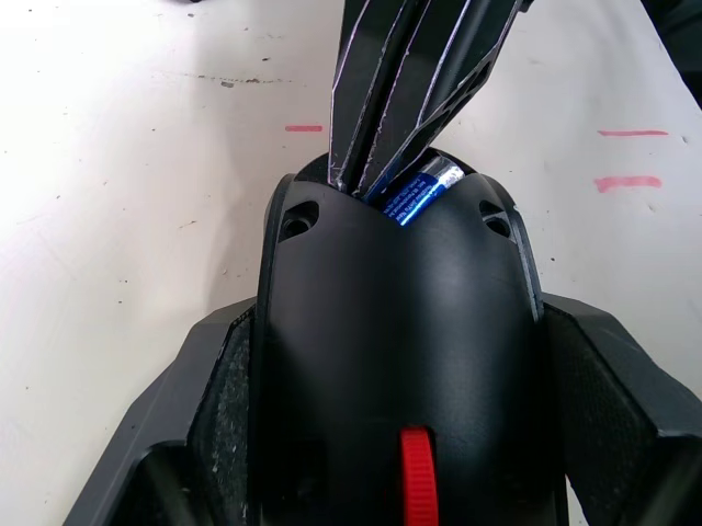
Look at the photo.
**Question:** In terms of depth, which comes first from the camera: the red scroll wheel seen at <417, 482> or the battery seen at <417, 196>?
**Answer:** red scroll wheel

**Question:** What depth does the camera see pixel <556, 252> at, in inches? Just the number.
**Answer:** 4.9

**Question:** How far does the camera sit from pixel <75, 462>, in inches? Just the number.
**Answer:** 3.8

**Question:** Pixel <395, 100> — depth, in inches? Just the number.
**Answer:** 3.5

